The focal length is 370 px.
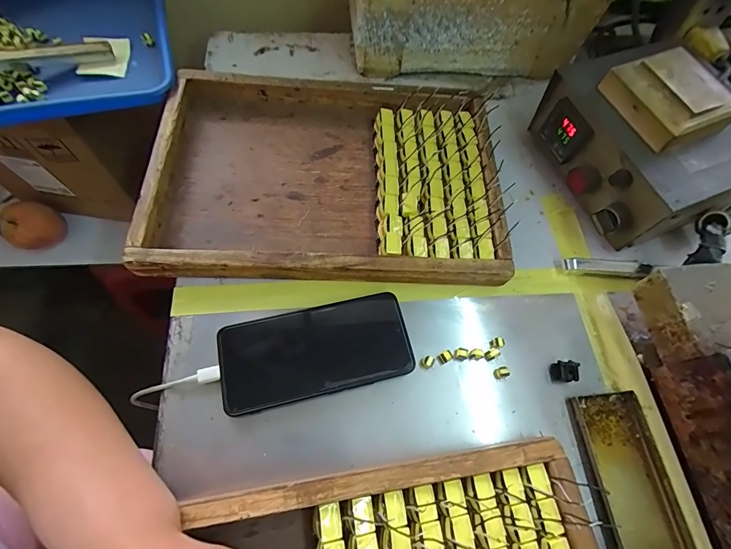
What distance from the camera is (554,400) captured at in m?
0.335

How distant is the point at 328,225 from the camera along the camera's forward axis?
0.385 m

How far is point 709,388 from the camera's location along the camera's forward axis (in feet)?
0.889

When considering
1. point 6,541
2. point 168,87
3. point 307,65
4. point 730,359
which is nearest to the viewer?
point 730,359

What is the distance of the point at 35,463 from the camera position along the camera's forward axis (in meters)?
0.225

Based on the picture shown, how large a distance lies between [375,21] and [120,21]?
1.215ft

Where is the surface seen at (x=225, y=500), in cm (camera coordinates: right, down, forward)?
(-9.6, 15.5, 25.6)

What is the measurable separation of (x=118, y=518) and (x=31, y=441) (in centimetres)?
7.6

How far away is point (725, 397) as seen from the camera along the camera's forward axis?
26.1 cm

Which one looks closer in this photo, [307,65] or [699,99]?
[699,99]

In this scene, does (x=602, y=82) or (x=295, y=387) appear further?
(x=602, y=82)

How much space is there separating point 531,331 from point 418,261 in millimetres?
130

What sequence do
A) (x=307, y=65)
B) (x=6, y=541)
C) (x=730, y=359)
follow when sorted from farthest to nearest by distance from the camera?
(x=307, y=65)
(x=6, y=541)
(x=730, y=359)

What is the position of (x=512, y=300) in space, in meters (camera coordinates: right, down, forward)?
(0.144, 0.025, 0.366)

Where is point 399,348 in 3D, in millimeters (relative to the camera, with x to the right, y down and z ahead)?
(29, 65, 325)

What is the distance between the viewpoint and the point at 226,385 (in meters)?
0.310

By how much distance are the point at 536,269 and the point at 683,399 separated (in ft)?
0.508

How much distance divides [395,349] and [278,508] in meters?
0.146

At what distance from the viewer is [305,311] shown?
33.8 cm

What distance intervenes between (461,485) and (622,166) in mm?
315

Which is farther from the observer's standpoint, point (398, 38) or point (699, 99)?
point (398, 38)

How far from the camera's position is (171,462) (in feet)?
0.953

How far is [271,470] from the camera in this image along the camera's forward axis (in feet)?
0.977
